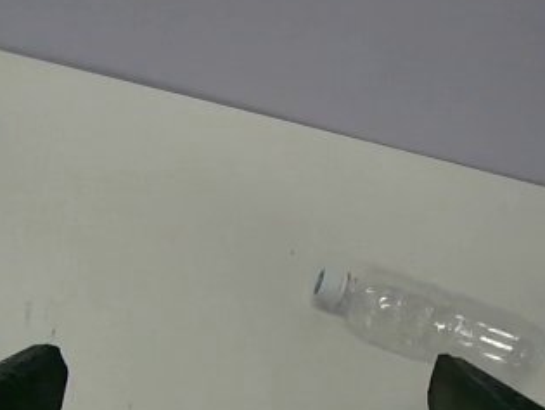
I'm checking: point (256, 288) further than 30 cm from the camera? yes
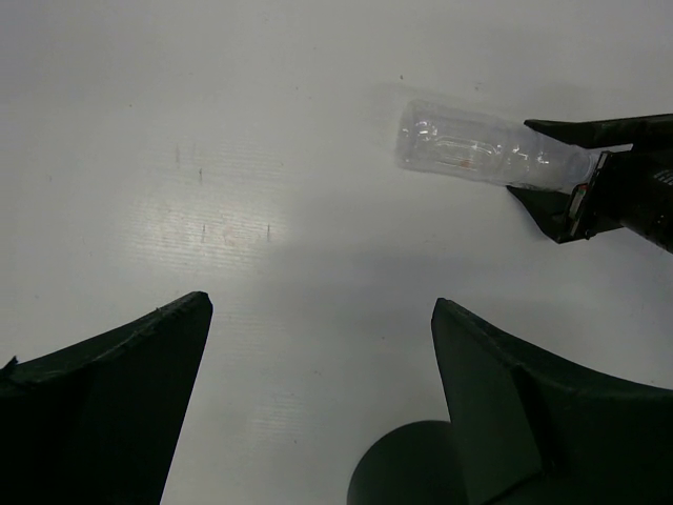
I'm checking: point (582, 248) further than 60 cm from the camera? no
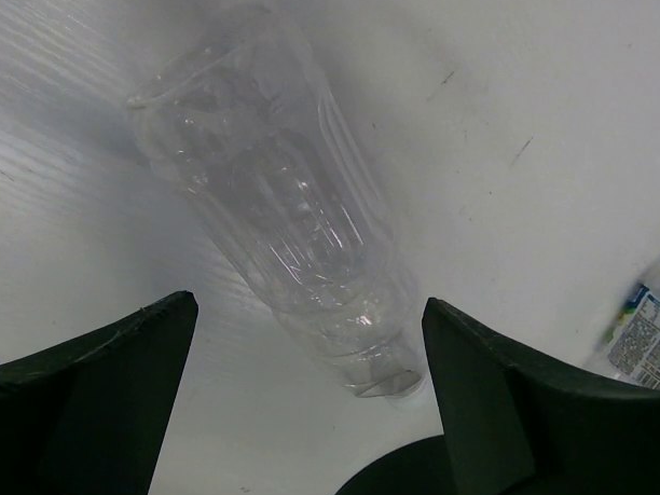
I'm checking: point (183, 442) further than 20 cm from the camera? yes
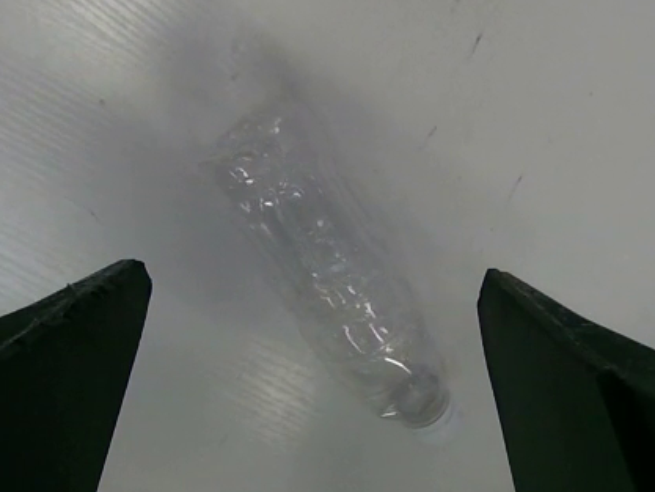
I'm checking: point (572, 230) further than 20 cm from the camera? yes
